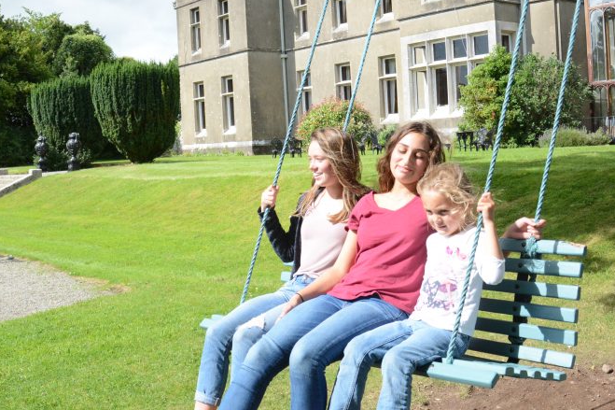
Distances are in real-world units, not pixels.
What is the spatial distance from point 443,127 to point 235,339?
22398 millimetres

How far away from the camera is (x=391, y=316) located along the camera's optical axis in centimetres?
395

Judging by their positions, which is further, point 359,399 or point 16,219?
point 16,219

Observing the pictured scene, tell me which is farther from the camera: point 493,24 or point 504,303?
point 493,24

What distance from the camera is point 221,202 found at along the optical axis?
17096 mm

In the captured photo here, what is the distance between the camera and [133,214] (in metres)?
18.8

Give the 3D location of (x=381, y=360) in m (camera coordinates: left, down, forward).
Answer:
(-0.34, 0.72, 3.79)

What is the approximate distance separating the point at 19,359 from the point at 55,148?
28.0 m

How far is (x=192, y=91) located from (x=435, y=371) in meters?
33.2

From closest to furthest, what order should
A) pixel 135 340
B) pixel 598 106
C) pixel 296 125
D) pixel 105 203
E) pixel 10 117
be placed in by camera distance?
pixel 135 340
pixel 105 203
pixel 598 106
pixel 296 125
pixel 10 117

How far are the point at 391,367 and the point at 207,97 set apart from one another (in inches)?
1259

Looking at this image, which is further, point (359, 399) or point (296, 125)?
point (296, 125)

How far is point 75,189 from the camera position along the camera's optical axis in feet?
79.0

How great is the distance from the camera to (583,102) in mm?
24485

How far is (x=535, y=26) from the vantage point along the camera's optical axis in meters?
24.6

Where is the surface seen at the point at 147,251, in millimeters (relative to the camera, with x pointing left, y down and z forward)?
(2682, 782, 13481)

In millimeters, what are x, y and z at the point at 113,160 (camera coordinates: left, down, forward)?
(9320, -2149, 38245)

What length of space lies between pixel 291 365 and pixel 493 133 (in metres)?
20.1

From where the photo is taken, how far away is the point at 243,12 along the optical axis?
32.0 meters

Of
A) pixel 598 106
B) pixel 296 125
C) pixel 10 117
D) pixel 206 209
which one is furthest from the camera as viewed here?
pixel 10 117

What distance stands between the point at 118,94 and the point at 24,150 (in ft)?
28.2

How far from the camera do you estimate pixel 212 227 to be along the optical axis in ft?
51.1

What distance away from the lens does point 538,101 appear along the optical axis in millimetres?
21676
